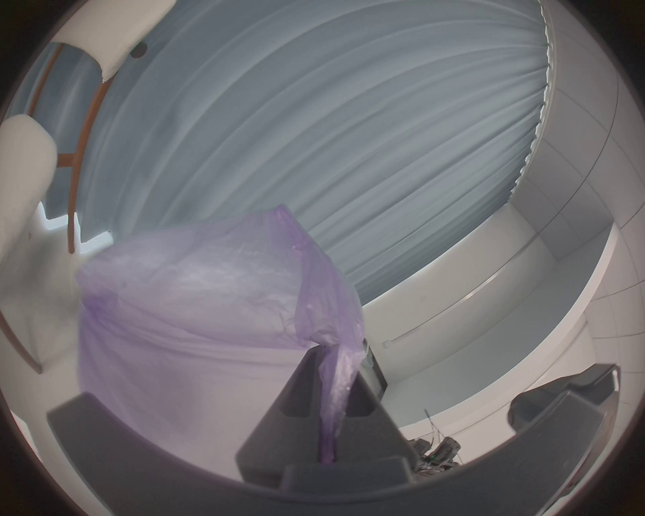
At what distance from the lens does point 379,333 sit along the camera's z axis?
6.526 feet

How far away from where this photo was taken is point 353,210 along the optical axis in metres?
0.814

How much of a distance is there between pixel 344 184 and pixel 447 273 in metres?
1.880

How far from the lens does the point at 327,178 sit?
0.623 meters

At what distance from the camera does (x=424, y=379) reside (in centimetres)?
137.6

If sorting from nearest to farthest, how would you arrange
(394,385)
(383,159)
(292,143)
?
(292,143), (383,159), (394,385)

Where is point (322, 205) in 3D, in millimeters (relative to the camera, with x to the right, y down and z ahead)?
(1, -229, 733)

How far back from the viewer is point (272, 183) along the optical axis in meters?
0.583

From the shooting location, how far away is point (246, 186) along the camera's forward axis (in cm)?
53.0

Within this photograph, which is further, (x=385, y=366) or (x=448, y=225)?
(x=385, y=366)

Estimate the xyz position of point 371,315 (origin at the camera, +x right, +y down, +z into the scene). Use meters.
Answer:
(0.622, 0.727, 2.103)

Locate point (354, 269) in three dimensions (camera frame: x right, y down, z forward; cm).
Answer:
(24.1, 8.4, 128.9)

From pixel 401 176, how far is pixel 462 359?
5.958 ft

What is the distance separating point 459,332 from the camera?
5.218 ft

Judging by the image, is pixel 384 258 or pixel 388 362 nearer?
pixel 384 258

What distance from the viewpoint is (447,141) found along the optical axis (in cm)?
64.8

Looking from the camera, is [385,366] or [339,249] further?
[385,366]

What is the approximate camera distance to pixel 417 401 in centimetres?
101.0

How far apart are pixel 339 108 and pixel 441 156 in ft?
2.109

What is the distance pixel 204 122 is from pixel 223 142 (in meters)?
0.085

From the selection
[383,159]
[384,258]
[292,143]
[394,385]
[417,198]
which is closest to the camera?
[292,143]

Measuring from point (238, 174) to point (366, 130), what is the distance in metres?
0.475

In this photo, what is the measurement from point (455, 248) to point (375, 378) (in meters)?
1.847
